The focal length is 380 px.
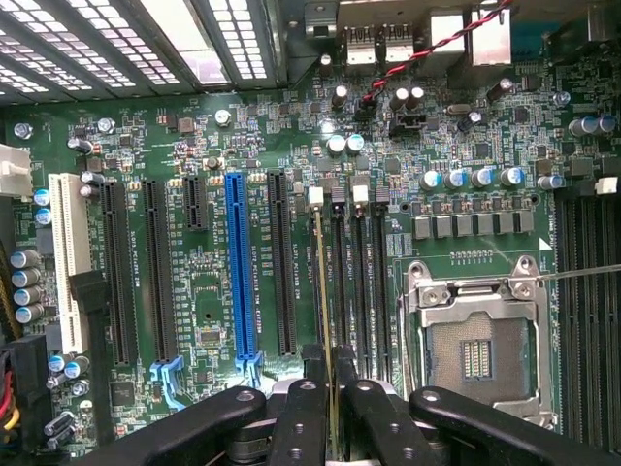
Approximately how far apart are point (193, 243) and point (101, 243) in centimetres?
4.7

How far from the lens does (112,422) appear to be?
19.6 cm

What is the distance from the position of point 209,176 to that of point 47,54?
0.080 meters

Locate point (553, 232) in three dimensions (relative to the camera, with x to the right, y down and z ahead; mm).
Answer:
(126, -3, 195)

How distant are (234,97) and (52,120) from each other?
0.305ft

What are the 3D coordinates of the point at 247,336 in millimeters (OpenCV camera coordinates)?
(-30, 48, 187)

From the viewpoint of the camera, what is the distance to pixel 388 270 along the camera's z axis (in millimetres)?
194

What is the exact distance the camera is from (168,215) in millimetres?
194

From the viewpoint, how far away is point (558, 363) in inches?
7.76

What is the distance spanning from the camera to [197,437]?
3.30 inches

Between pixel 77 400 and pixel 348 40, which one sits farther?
pixel 77 400

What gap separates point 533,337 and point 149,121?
22.4 centimetres

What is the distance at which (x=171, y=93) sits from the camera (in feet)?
0.627

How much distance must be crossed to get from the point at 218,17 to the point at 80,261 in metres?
0.131

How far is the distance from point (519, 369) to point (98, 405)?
21.4cm

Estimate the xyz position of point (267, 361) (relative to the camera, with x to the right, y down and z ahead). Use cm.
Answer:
(-2.2, 6.4, 19.6)

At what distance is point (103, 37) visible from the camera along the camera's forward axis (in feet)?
0.437

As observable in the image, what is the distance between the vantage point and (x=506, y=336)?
7.59 inches

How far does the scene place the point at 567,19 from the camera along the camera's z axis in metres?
0.176
